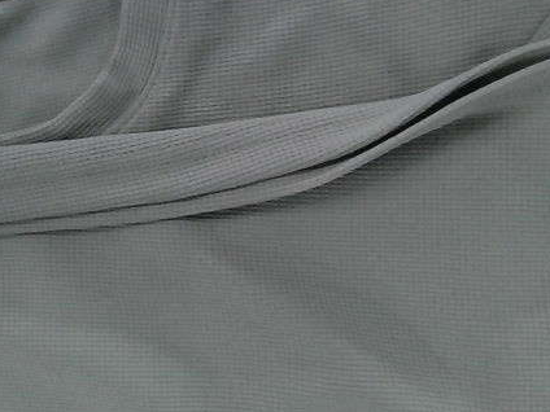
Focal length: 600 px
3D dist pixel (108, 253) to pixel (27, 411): 80 mm
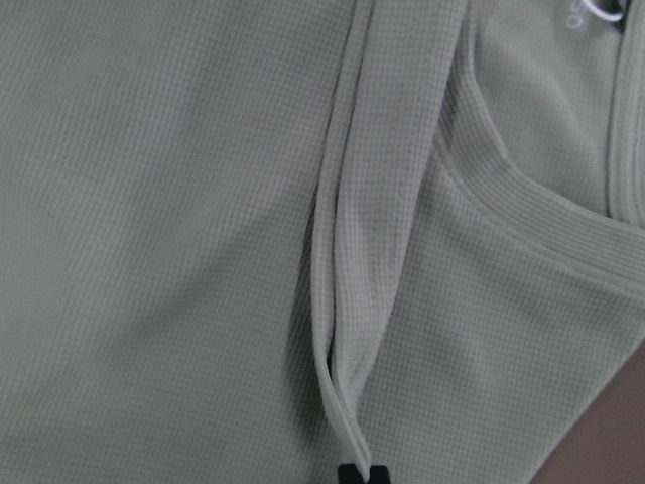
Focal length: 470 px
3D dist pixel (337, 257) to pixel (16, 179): 118 mm
